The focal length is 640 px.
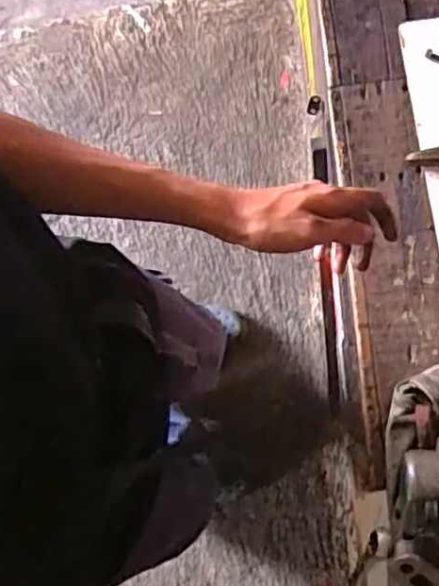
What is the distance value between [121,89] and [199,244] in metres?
0.42

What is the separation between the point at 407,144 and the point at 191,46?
903 mm

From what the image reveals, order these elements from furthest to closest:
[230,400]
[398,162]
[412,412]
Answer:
[230,400] → [398,162] → [412,412]

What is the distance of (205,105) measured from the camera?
1456 millimetres

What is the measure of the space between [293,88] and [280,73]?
0.05 m

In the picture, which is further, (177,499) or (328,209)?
(177,499)

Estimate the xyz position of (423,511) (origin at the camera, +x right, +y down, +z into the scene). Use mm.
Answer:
(138, 146, 440)

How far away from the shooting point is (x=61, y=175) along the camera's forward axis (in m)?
0.48

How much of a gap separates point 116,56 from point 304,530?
3.658 ft

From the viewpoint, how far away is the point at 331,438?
135.3cm

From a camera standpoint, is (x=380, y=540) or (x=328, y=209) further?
(x=328, y=209)

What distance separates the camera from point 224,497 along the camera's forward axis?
133.1cm

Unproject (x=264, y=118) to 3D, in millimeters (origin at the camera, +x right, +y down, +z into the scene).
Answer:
(104, -404, 1453)

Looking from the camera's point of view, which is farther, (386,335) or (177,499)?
(177,499)

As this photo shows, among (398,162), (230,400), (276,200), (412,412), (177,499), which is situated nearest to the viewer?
(276,200)

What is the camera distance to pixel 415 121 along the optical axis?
2.404 feet

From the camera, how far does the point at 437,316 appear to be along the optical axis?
0.71 meters

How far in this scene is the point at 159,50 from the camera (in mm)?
1490

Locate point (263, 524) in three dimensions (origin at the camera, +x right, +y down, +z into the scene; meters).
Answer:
(0.091, 0.447, 1.317)

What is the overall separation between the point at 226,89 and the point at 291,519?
0.93 meters

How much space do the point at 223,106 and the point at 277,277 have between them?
41.6cm

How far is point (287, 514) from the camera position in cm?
131.4

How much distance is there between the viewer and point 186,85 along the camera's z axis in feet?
4.80
